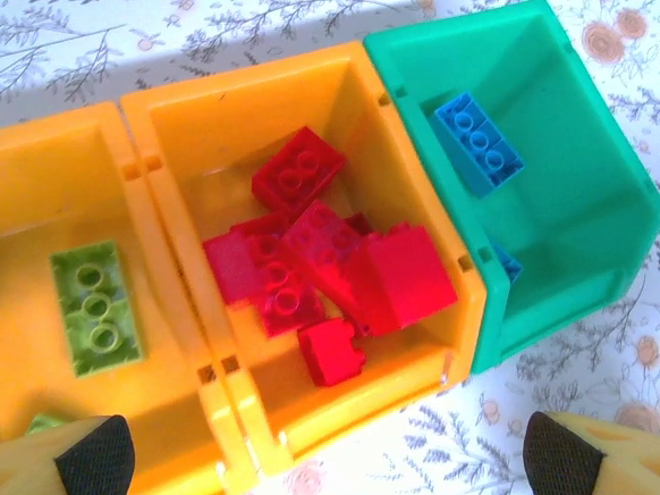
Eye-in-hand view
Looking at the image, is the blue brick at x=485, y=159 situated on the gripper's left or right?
right

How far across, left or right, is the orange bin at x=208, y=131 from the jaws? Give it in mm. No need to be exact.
58 mm left

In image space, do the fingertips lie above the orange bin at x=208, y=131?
no

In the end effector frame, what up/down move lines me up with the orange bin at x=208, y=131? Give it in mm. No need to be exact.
40 mm up

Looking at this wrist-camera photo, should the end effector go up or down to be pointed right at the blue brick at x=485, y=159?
up

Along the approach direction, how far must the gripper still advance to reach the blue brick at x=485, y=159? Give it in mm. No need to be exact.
around 217 mm

